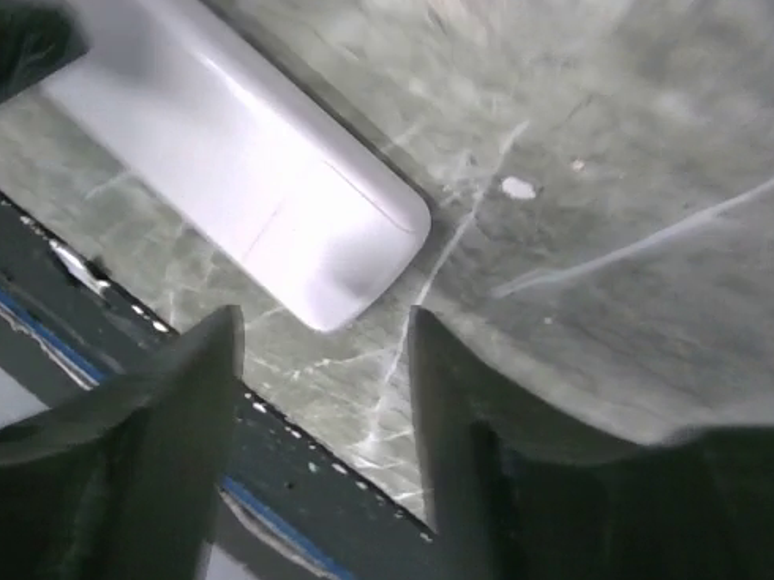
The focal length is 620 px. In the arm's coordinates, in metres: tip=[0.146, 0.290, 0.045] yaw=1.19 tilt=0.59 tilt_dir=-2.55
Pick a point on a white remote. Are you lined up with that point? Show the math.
White remote: at (261, 169)
Going straight down, the gripper lands at: (363, 277)
Offset right in the picture ≈ -0.030 m
Offset up in the picture ≈ 0.026 m
Picture right, in the arm's axes = (cos(yaw), sin(yaw)) = (cos(1.19), sin(1.19)) = (0.372, 0.928)
Picture up, in the arm's axes = (-sin(yaw), cos(yaw)) = (-0.928, 0.372)
Move = offset right · picture right + offset up · picture up = -0.030 · (0.372, 0.928) + 0.026 · (-0.928, 0.372) = (-0.035, -0.018) m
New position = tip + move = (0.146, 0.290) + (-0.035, -0.018) = (0.111, 0.272) m
Distance to move = √((-0.035)² + (-0.018)²) = 0.039 m
Lined up (within 0.02 m)? 0.039 ≥ 0.02, so no
